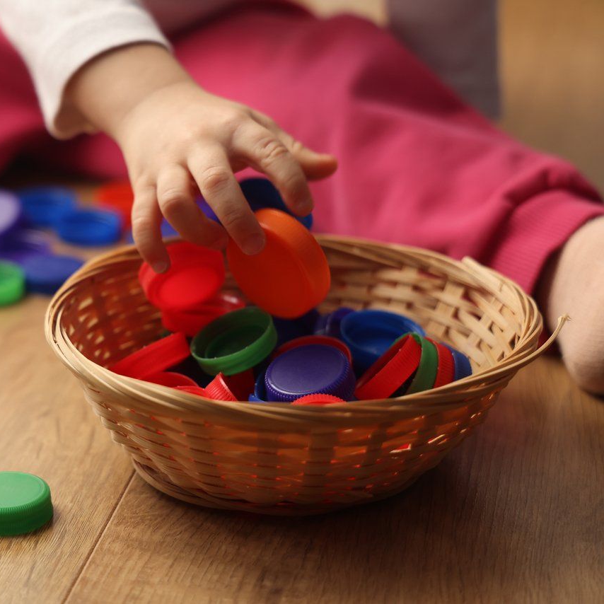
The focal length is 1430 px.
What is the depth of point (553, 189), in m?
0.781
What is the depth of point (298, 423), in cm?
54.5
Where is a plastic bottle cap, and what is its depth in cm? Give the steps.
Location: (281, 267)
Opposite edges: (255, 212), (304, 313)
Size in pixels = sqrt((304 - 255)^2 + (313 - 212)^2) = 112 px
Physical size ≈ 5.1 cm
Distance from the camera = focal length * physical size / size in pixels = 1430 * 5.1 / 112 = 65.1 cm
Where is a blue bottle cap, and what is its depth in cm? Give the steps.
Location: (309, 374)
Opposite edges: (264, 378), (351, 370)
Size in pixels = sqrt((351 - 264)^2 + (378 - 370)^2) = 87 px
Physical size ≈ 3.8 cm
Distance from the camera = focal length * physical size / size in pixels = 1430 * 3.8 / 87 = 62.5 cm
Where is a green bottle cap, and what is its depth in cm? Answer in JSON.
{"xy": [6, 503], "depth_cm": 60.2}
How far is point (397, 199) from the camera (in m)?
0.825
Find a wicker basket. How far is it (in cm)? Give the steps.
Location: (288, 432)
Opposite edges: (93, 403), (549, 345)
Size in pixels = sqrt((549 - 93)^2 + (403 - 345)^2) = 460 px
Physical size ≈ 18.9 cm
Distance from the camera = focal length * physical size / size in pixels = 1430 * 18.9 / 460 = 58.8 cm
